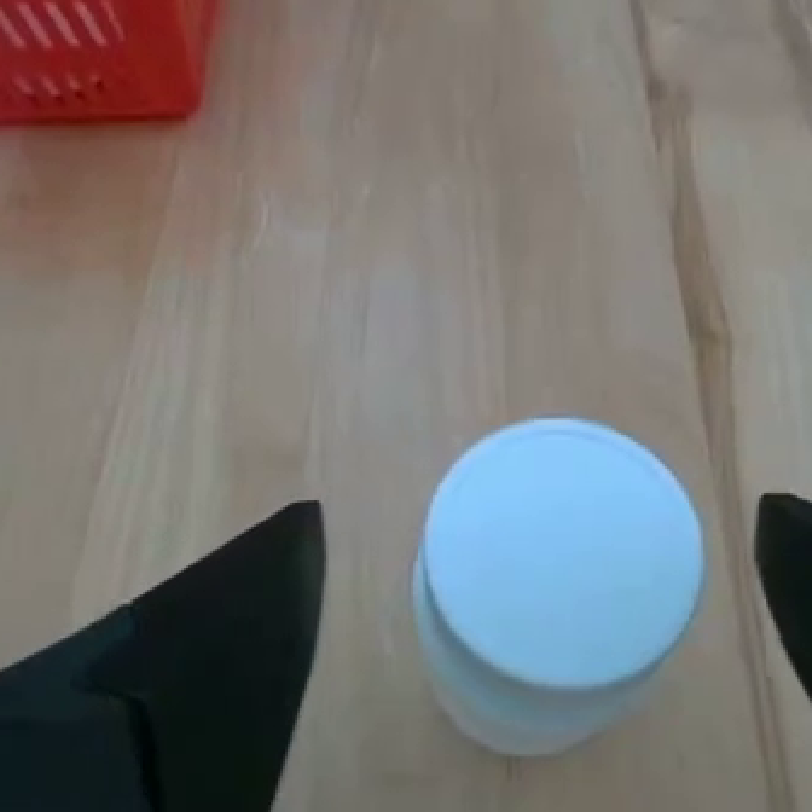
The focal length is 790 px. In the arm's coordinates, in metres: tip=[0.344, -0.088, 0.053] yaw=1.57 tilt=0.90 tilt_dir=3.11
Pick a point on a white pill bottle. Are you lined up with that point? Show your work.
White pill bottle: pixel (559, 576)
Going straight down, the gripper lands at: (535, 521)
Gap right in the image ≈ 0.001 m
Gap up in the image ≈ -0.010 m
Image right, in the arm's axes = (cos(yaw), sin(yaw)) = (cos(1.57), sin(1.57)) = (0.001, 1.000)
Image up, in the arm's axes = (-sin(yaw), cos(yaw)) = (-1.000, 0.001)
Move = gap right × image right + gap up × image up = 0.001 × (0.001, 1.000) + (-0.010) × (-1.000, 0.001) = (0.010, 0.001) m
Target = tip + move = (0.344, -0.088) + (0.010, 0.001) = (0.354, -0.087) m
Distance to move = √(0.010² + 0.001²) = 0.010 m
Lined up (within 0.02 m)? 0.010 < 0.02, so yes
